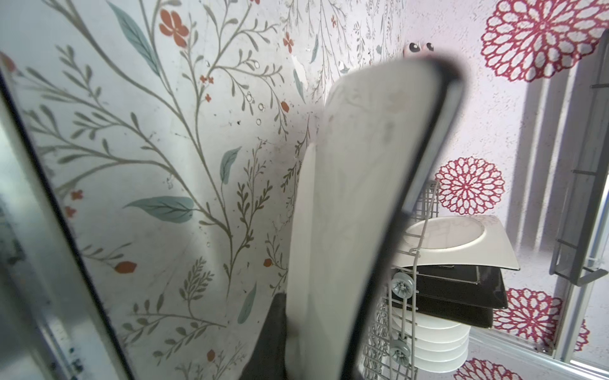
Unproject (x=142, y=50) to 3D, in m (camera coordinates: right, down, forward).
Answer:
(-0.080, -0.063, 0.106)

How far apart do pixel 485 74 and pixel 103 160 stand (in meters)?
0.77

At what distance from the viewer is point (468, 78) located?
568 mm

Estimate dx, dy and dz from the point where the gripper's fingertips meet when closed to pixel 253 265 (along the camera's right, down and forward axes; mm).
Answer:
(-38, 12, 80)

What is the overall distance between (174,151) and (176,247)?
0.172 feet

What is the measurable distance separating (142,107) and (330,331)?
127mm

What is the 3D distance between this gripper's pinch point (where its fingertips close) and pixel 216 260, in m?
0.08

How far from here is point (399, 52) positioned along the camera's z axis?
536 millimetres

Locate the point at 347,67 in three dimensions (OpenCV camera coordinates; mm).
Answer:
(63, -153, 297)

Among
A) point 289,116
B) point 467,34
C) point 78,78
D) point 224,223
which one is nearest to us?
point 78,78

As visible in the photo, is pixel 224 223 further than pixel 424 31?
No

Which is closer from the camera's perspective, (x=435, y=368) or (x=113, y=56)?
(x=113, y=56)

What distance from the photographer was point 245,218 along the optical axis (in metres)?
0.17

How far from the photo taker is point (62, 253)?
0.09 meters

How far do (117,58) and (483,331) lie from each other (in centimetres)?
105.1

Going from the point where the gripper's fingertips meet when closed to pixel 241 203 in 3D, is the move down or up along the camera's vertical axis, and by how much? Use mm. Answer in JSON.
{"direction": "up", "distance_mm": 37}

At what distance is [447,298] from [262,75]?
49.3 cm

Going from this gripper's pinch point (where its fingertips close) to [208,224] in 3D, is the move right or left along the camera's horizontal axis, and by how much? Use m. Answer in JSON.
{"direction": "left", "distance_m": 0.060}

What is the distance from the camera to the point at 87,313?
9.5 centimetres

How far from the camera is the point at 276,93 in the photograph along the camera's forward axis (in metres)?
0.19

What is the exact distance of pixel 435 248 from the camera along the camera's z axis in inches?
16.86

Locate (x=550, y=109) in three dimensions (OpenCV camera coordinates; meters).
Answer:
(0.588, -0.168, 0.502)

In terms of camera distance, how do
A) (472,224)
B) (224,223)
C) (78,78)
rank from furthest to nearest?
1. (472,224)
2. (224,223)
3. (78,78)

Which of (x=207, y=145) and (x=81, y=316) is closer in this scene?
(x=81, y=316)

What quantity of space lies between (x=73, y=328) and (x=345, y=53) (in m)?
0.34

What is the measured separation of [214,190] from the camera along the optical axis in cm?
14.2

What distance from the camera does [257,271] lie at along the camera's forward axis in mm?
178
